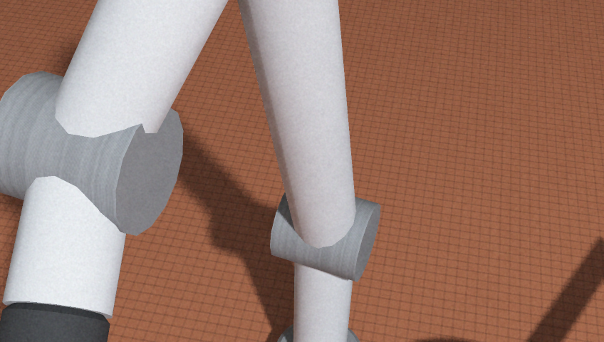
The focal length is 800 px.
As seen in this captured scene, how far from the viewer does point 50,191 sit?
32.8 centimetres

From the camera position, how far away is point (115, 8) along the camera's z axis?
0.987 ft

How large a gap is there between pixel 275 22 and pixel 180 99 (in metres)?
0.655

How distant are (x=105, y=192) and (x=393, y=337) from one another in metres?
0.471

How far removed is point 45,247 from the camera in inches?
12.61

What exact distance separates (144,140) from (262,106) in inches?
25.43

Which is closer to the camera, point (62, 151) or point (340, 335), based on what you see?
point (62, 151)

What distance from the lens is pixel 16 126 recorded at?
0.332 m

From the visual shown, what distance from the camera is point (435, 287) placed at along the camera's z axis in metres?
0.783

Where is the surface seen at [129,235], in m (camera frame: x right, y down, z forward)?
(-0.177, 0.066, 0.824)

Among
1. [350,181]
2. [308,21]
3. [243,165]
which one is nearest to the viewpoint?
[308,21]

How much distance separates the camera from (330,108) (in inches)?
16.09

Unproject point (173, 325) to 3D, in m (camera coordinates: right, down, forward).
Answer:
(-0.119, 0.144, 0.745)

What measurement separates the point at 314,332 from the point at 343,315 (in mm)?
27

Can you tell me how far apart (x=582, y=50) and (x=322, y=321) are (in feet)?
2.100

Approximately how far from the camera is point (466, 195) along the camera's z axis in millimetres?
873

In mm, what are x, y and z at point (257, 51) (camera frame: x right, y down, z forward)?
(-21, -55, 370)

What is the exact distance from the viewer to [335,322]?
624mm

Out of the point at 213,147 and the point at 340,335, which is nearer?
the point at 340,335

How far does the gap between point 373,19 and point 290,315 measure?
0.510 m

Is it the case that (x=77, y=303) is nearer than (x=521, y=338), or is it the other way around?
(x=77, y=303)

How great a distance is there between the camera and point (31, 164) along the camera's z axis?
0.331 m

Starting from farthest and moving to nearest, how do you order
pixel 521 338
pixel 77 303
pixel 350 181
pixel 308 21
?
pixel 521 338
pixel 350 181
pixel 308 21
pixel 77 303
